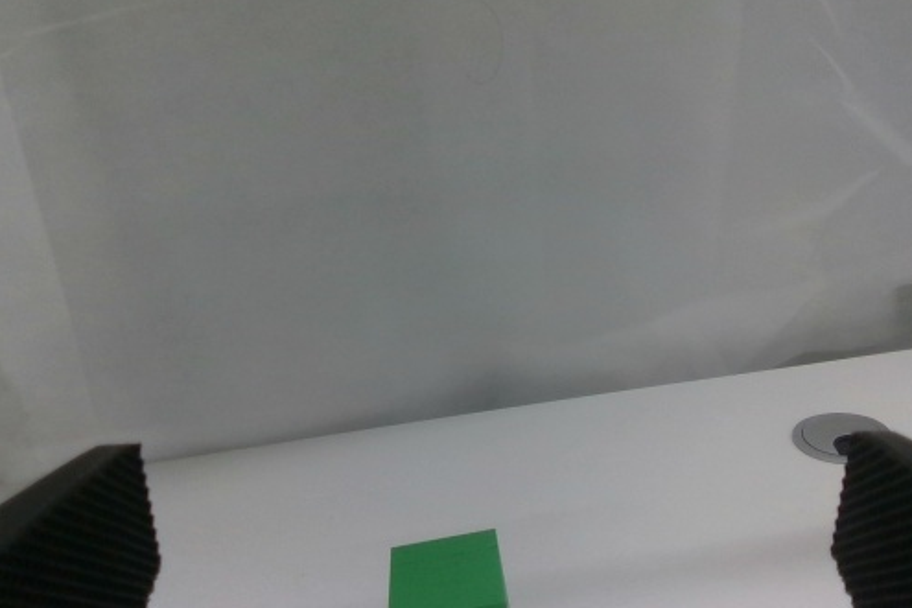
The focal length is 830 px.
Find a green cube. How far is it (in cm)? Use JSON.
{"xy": [446, 568], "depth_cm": 38.0}
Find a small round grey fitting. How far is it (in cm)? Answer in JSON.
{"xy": [837, 437], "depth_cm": 51.4}
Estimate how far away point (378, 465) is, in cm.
56.6
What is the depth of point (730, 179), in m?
0.60
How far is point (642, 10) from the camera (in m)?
0.55
